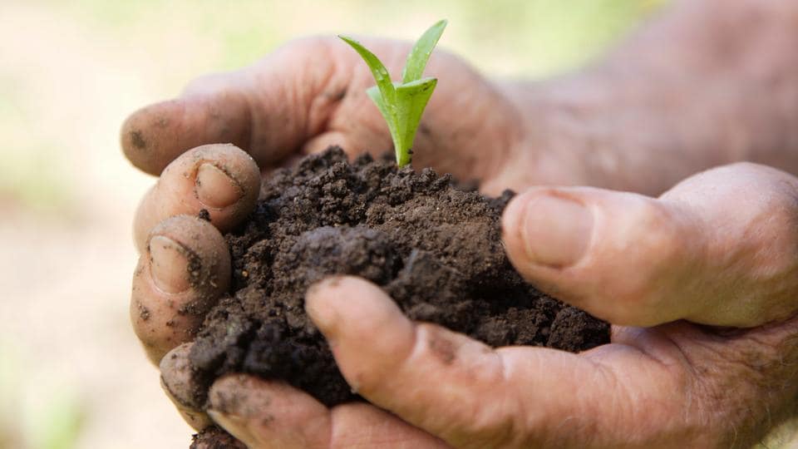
What is the distance between the camera and the young plant? Roughly is fine.
approximately 25 cm
Say which is nearer to the lens: the surface at (308, 197) or the surface at (228, 373).
the surface at (228, 373)
What's the range from the camera to the surface at (737, 349)? Roughly is fine.
approximately 24 cm
Estimate depth: the surface at (642, 357). Roughly is fine.
approximately 23 cm
If you measured straight from the surface at (228, 373) to the young plant at (403, 91) with a ruler, what would you get? Roughly is fine.
approximately 8 cm
